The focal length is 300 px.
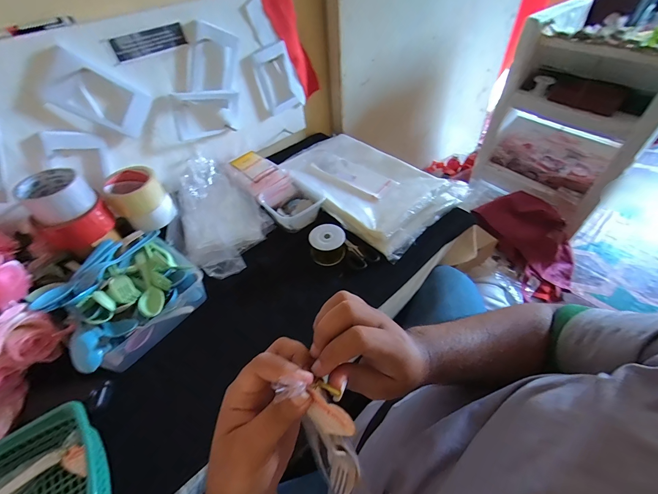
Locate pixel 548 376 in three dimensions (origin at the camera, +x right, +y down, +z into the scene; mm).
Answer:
(208, 122, 288)

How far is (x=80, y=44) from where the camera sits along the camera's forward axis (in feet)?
1.579

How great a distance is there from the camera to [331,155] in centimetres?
79.7

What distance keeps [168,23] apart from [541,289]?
1.352 metres

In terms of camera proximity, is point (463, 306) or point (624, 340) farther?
point (463, 306)

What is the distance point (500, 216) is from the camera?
1153mm

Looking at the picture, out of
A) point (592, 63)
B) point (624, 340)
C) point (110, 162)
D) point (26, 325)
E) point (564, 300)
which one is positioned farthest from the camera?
point (564, 300)

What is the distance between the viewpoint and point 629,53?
0.927 m

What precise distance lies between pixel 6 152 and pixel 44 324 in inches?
11.14

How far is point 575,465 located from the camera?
19.9 cm

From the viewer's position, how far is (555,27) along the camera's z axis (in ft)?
3.639

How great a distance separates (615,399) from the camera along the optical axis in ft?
0.713

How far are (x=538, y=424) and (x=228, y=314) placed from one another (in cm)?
46.6

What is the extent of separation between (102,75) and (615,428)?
2.540 feet

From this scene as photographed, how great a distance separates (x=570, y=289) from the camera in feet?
3.824

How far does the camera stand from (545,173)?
1.227 m

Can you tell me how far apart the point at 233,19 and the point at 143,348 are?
646 millimetres

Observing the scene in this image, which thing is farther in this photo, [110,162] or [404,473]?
[110,162]

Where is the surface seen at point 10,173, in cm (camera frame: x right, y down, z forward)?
(-51.5, -11.9, 49.1)

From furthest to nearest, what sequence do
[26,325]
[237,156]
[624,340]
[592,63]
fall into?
[592,63] > [237,156] > [26,325] > [624,340]

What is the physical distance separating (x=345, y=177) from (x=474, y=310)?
403 millimetres

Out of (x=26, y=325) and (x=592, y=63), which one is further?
(x=592, y=63)

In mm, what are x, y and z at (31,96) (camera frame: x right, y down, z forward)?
(-467, -235, 475)
